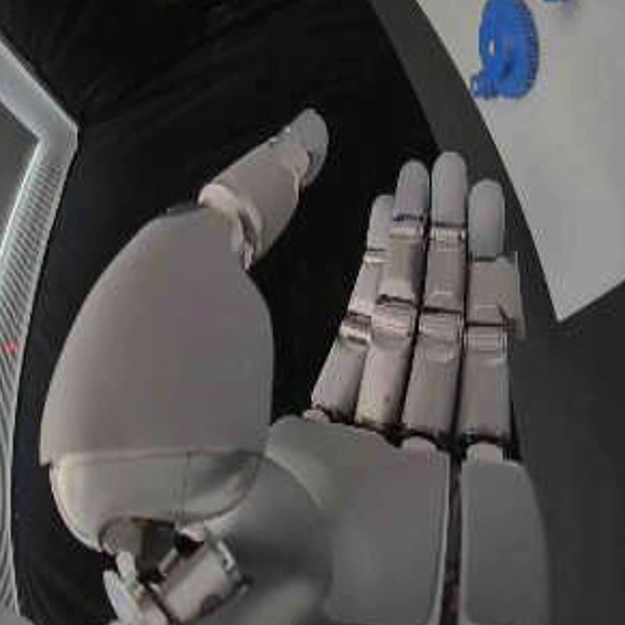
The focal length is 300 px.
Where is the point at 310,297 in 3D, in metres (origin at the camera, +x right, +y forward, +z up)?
(-0.005, 0.673, 0.028)

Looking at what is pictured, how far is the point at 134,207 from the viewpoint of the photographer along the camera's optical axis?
0.93 meters

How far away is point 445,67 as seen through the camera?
0.895 feet

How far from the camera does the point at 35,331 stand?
3.314 feet

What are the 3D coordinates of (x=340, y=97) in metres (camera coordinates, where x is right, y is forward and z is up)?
(0.093, 0.791, 0.526)

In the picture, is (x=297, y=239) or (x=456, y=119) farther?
(x=297, y=239)

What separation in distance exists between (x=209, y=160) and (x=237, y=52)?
0.43 meters

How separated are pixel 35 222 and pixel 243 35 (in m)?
1.25

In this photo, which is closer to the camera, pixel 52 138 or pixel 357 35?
pixel 357 35

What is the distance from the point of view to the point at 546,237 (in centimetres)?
17.3

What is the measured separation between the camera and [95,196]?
3.336 feet

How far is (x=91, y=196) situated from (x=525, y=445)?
5.035 ft

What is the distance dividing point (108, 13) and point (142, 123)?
0.49 metres

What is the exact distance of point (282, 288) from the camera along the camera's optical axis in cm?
69.3

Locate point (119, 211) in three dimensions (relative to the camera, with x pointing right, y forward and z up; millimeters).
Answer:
(-756, 950, 294)

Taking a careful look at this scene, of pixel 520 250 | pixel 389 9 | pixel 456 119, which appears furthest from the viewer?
pixel 389 9

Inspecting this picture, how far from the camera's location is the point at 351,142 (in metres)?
0.75

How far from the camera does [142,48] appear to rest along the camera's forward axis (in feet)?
3.31

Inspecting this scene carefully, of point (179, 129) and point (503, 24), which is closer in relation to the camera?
point (503, 24)

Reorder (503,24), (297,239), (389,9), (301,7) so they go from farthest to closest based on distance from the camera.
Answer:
1. (301,7)
2. (297,239)
3. (389,9)
4. (503,24)

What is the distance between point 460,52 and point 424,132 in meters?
0.47

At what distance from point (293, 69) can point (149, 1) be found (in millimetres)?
764

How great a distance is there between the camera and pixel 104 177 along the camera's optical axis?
102.3 cm
